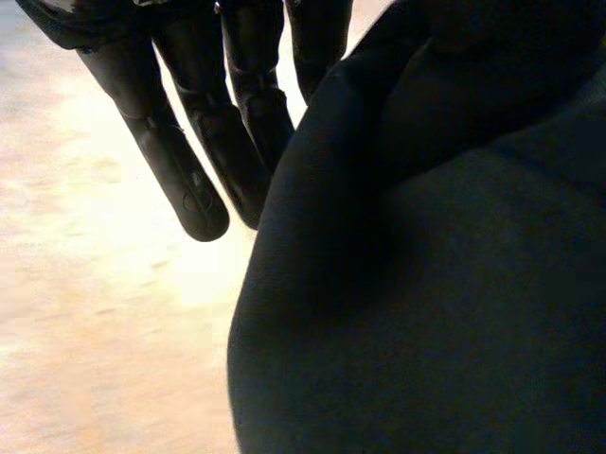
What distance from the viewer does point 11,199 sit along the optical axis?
0.665m

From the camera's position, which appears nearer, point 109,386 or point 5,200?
point 109,386

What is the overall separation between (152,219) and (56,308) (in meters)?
0.203

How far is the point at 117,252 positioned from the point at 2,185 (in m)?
0.277

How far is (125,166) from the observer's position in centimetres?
72.6

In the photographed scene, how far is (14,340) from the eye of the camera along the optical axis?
535 mm

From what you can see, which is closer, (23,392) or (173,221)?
(23,392)

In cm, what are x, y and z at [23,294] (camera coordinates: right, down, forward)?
(-43.6, 10.0, 57.2)

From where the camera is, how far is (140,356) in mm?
535

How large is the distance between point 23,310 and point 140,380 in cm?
22.0

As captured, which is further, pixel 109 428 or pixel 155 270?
pixel 155 270

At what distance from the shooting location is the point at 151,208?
67.6cm

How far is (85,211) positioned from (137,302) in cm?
21.4

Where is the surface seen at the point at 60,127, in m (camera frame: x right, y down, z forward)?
(-0.510, -0.216, 0.771)

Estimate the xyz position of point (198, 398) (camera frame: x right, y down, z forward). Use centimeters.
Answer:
(-14.6, 23.3, 51.0)

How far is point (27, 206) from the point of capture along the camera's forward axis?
0.658 meters

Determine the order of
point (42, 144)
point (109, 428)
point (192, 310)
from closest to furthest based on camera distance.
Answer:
point (109, 428) < point (192, 310) < point (42, 144)

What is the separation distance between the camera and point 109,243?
63.1 centimetres

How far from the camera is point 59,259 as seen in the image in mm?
608

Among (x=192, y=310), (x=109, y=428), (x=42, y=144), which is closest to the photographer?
(x=109, y=428)

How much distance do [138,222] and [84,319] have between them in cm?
18.2

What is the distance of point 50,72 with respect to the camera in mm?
865

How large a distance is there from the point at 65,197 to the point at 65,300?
210 millimetres
